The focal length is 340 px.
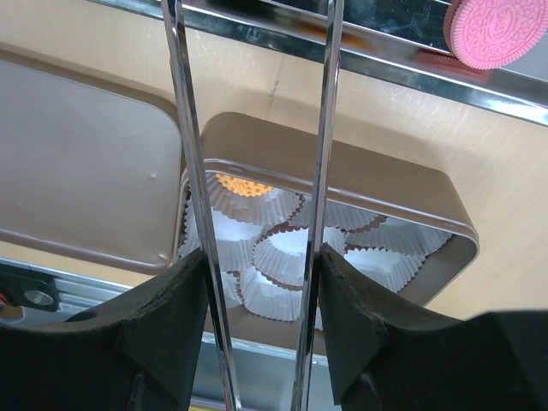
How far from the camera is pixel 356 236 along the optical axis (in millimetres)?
245

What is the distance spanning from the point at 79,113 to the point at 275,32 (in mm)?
141

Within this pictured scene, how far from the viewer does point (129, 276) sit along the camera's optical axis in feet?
1.144

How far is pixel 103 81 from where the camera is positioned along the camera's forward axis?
8.13 inches

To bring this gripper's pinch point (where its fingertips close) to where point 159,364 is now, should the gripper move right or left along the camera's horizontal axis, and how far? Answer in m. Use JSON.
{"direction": "left", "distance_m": 0.022}

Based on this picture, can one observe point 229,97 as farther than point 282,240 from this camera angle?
No

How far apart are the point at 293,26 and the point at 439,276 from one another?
7.37 inches

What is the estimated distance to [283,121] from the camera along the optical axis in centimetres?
21.7

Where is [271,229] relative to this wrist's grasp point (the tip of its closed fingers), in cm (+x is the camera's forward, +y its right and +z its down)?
(10.1, 0.2, -0.4)

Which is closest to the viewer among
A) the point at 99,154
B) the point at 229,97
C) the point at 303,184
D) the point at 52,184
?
the point at 303,184

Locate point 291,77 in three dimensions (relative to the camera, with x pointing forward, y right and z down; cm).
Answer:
(19.7, 0.9, -7.7)

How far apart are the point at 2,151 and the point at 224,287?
20.2cm

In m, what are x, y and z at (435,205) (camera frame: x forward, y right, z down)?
(0.200, 0.095, -0.001)

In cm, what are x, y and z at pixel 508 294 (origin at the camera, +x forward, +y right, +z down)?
(32.3, 22.5, 8.3)

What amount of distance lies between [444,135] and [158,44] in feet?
0.598

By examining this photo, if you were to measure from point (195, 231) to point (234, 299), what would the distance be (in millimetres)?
92

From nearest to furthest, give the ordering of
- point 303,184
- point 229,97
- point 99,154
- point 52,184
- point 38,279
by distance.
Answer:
point 303,184 < point 229,97 < point 99,154 < point 52,184 < point 38,279

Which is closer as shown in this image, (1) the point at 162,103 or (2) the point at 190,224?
(1) the point at 162,103

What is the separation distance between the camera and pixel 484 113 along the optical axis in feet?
0.668

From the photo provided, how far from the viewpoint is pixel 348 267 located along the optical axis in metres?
0.110

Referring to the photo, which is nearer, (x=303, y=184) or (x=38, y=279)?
(x=303, y=184)

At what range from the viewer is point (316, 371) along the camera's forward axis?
18.53 inches

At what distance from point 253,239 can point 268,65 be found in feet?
0.417

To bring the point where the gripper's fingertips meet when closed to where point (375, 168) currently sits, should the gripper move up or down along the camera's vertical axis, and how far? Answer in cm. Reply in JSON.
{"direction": "up", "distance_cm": 4.4}

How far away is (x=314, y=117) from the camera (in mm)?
213

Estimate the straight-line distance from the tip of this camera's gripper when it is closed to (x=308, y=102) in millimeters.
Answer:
105

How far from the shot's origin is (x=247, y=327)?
31.4cm
